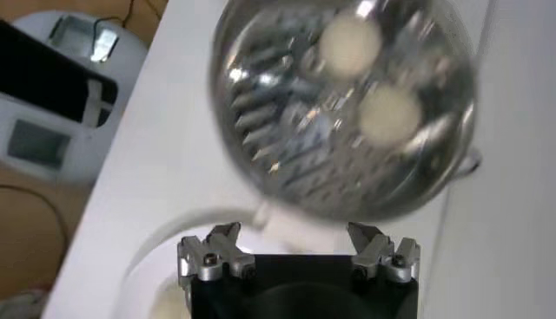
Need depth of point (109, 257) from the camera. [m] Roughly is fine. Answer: 0.45 m.
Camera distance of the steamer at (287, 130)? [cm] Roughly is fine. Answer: 35 cm.
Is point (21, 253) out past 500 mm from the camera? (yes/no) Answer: Yes.
